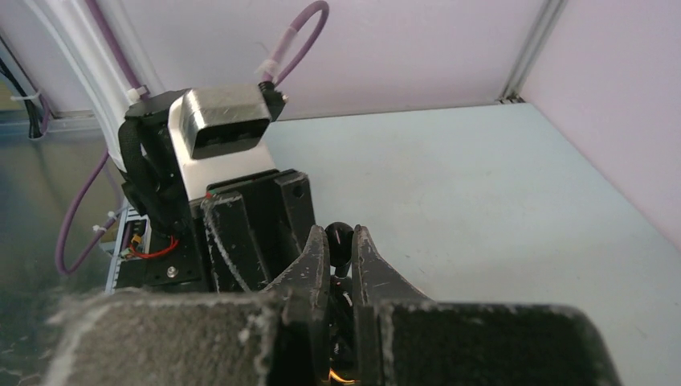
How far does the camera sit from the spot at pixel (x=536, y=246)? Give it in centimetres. 54.8 cm
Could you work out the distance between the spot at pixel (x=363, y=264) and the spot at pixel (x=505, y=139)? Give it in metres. 0.727 m
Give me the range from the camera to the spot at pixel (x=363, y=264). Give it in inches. 3.9 in
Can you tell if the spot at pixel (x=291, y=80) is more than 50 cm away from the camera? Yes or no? yes
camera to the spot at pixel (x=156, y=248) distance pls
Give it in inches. 18.8 in
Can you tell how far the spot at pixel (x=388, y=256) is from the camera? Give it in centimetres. 51.3 cm
